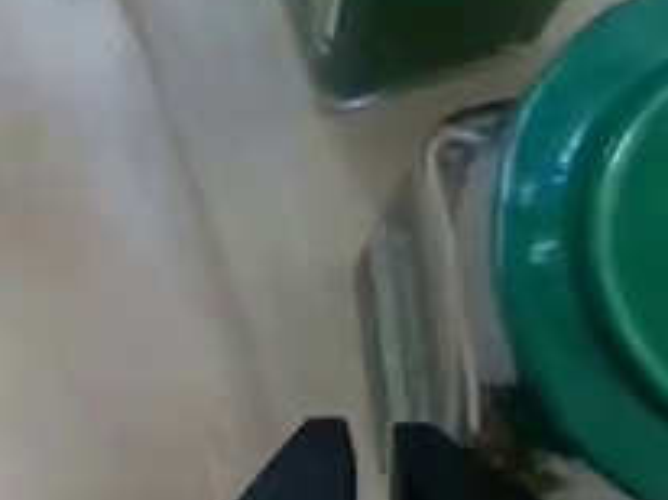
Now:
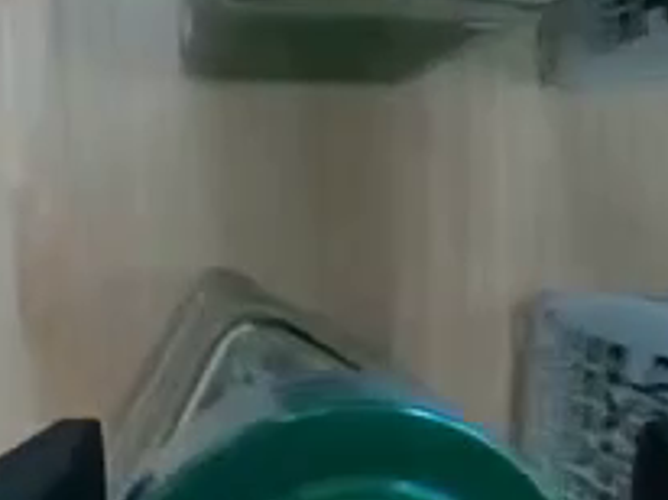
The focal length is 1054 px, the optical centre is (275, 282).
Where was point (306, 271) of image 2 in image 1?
out of view
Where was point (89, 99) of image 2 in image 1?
out of view
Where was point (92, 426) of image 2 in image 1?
on the gripper
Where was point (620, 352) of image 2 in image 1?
out of view
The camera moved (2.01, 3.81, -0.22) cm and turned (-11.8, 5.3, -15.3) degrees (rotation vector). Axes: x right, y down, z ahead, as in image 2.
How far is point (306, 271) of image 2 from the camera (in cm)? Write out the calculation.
Match in image 1: out of view, so can't triangulate
Depth ≈ 19.2 cm
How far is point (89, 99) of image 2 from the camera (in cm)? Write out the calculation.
Match in image 1: out of view, so can't triangulate
Depth ≈ 18.8 cm
